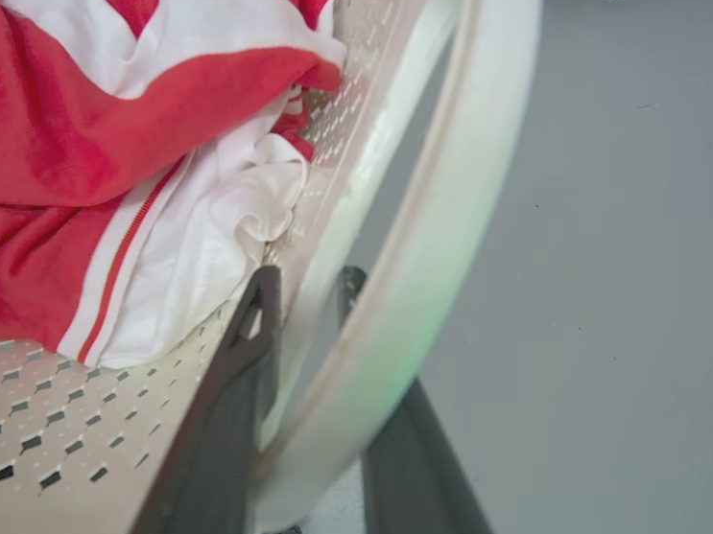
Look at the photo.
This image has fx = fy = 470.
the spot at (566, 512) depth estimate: 19.4 inches
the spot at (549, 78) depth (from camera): 18.0 inches
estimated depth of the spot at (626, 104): 18.7 inches
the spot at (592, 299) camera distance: 19.0 inches
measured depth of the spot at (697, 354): 19.9 inches
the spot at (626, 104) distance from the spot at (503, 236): 7.0 inches
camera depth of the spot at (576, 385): 19.1 inches
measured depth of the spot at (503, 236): 18.1 inches
